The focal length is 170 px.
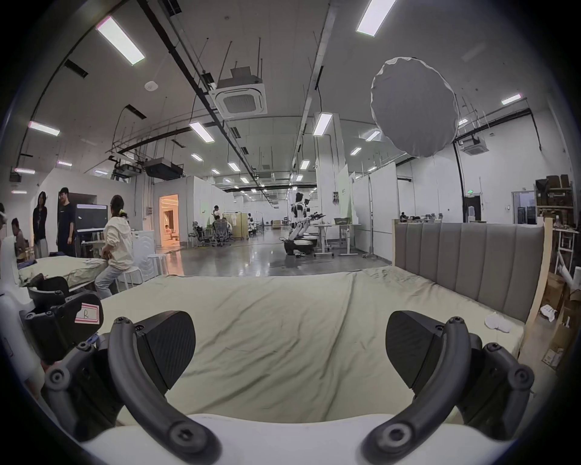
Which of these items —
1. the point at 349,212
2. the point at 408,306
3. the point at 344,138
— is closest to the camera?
the point at 408,306

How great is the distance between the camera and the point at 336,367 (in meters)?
0.356

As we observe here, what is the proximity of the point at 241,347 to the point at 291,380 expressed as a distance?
0.200 meters

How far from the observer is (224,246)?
6.482 m

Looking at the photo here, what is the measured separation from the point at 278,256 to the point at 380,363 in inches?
163.22

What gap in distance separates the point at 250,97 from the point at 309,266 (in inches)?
138.08

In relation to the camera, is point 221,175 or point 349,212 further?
point 221,175

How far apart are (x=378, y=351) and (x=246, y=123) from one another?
324.32 inches

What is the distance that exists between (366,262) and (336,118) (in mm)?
6093

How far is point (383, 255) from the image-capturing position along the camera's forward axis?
9.989 ft

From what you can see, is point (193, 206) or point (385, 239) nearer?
point (385, 239)

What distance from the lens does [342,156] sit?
6195 millimetres

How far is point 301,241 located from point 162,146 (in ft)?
26.164

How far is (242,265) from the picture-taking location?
143.10 inches

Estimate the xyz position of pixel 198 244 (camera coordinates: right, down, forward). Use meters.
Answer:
(-3.781, 0.460, 6.442)

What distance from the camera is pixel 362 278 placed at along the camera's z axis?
3.440ft

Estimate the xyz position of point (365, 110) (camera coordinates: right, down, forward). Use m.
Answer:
(3.041, -4.964, 5.400)

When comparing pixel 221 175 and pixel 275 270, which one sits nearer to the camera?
pixel 275 270

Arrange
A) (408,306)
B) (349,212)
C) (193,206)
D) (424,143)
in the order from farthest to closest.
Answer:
(193,206) → (349,212) → (424,143) → (408,306)

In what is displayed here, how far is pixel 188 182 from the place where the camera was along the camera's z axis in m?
6.603

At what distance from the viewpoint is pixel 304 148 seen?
7.639m

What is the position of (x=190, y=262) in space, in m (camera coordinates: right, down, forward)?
(-2.571, 0.774, 3.941)

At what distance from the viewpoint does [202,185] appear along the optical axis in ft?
24.024
